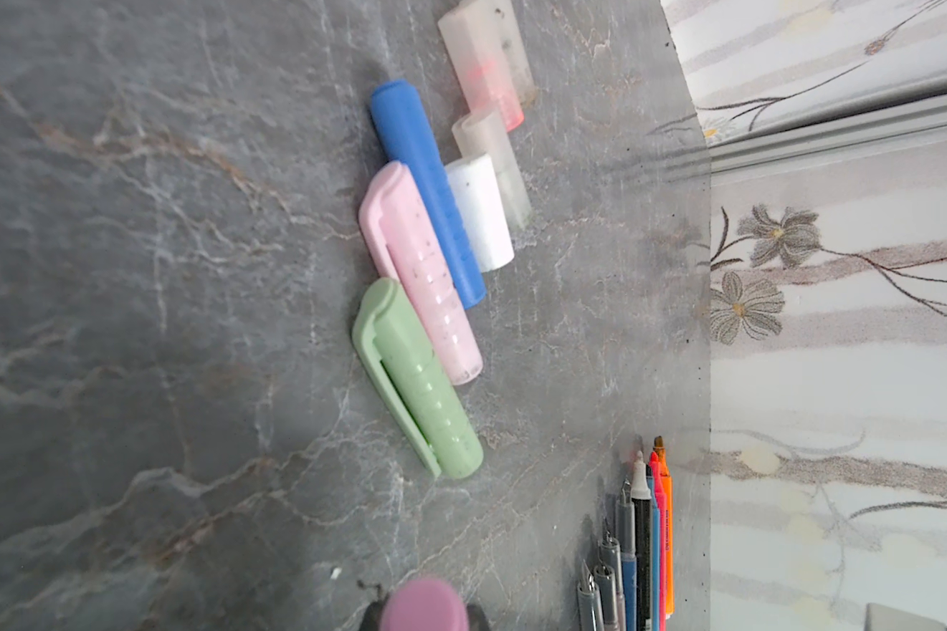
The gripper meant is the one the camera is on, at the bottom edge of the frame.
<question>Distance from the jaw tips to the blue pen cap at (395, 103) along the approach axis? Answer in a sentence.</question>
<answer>The forward distance from the fingertips along the tool axis to the blue pen cap at (395, 103) is 6.4 cm.</answer>
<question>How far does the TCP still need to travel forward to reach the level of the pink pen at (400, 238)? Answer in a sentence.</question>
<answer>For the fingertips to be even with the pink pen at (400, 238), the arm must advance 5.2 cm.</answer>
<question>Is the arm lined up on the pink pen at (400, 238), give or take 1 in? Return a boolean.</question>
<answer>False</answer>
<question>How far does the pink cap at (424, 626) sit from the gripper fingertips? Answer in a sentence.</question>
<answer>Right now, the pink cap at (424, 626) is 1.8 cm from the gripper tips.</answer>
